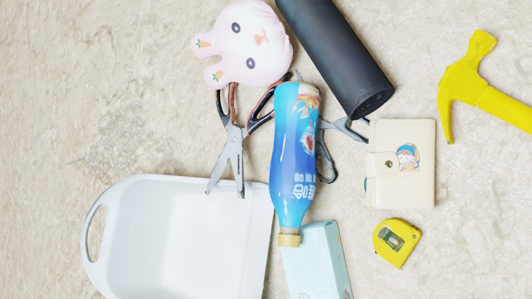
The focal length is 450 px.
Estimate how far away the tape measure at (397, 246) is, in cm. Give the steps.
Edges: (406, 220), (382, 258)
Actual span across the view ≈ 5.8 cm
Span in the image = √((406 − 382)² + (258 − 220)²) = 45 px
Depth = focal length × actual span ÷ span in the image = 450 × 5.8 ÷ 45 = 58.0 cm
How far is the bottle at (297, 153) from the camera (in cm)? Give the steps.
Edges: (299, 80), (289, 247)
Actual span across the view ≈ 22.5 cm
Span in the image = √((299 − 289)² + (247 − 80)²) = 167 px
Depth = focal length × actual span ÷ span in the image = 450 × 22.5 ÷ 167 = 60.6 cm
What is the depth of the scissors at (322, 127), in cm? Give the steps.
Edges: (296, 69), (320, 181)
Actual span across the view ≈ 16.4 cm
Span in the image = √((320 − 296)² + (181 − 69)²) = 115 px
Depth = focal length × actual span ÷ span in the image = 450 × 16.4 ÷ 115 = 64.2 cm
